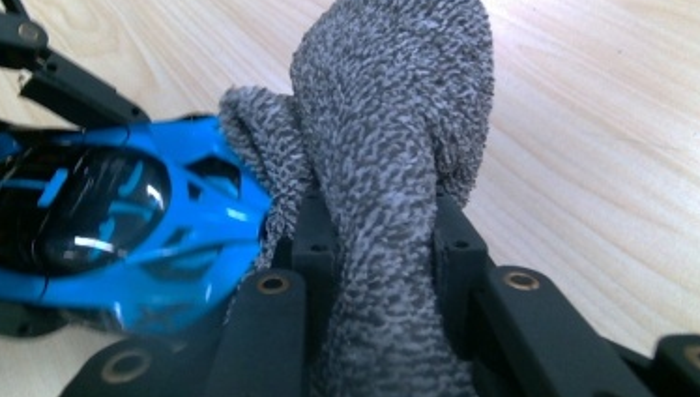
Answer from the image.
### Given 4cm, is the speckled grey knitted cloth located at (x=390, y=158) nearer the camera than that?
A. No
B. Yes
A. No

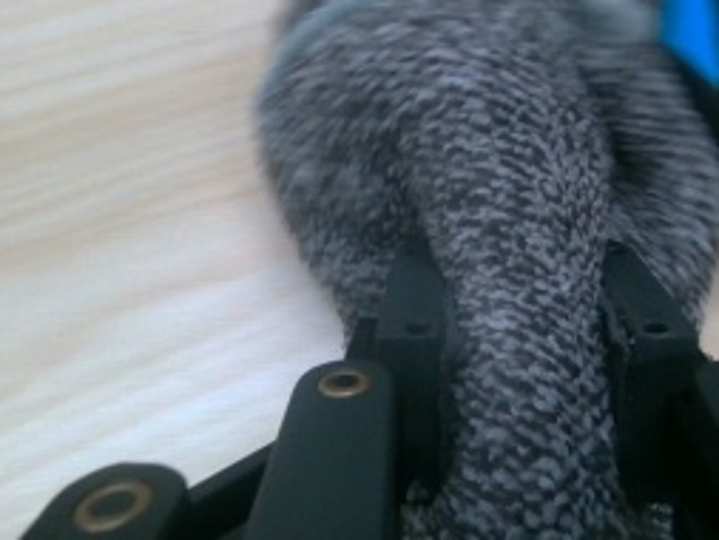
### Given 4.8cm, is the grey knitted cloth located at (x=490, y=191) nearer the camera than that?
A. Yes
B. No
B. No

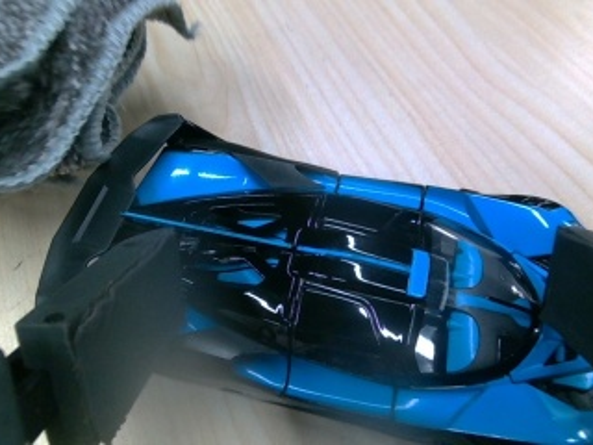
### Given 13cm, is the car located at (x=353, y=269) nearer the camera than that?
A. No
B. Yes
B. Yes

